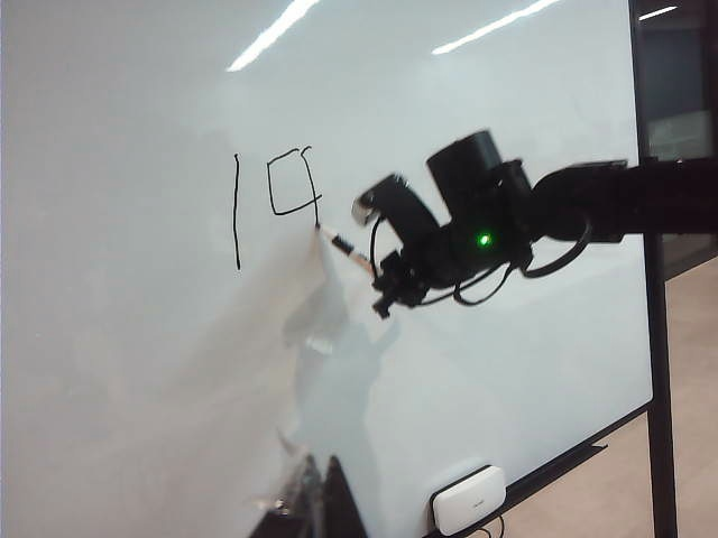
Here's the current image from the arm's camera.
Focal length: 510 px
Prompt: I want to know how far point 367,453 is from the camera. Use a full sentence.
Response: From where the picture was taken, point 367,453 is about 688 mm away.

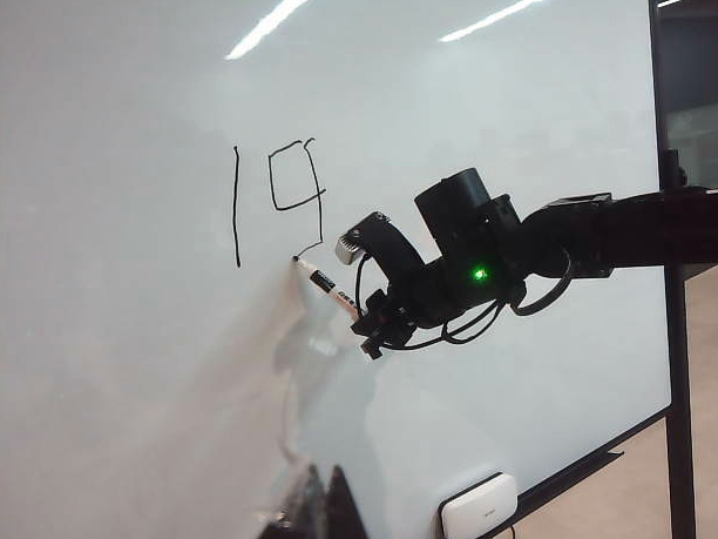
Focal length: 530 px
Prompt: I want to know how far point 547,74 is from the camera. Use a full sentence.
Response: From where the picture was taken, point 547,74 is about 762 mm away.

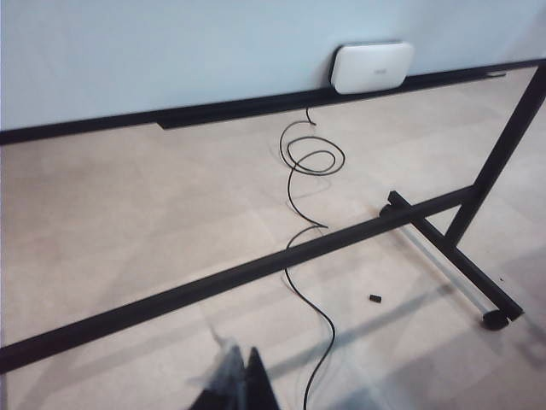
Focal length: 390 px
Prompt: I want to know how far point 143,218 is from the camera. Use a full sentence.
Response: From where the picture was taken, point 143,218 is about 1264 mm away.

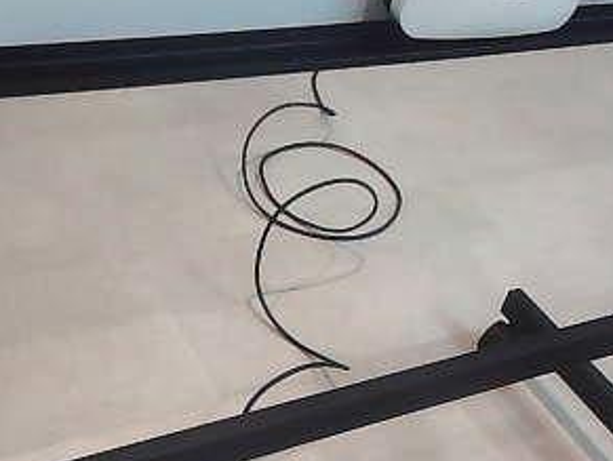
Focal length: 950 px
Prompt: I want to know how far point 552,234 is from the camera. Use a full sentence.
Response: From where the picture was taken, point 552,234 is about 1685 mm away.

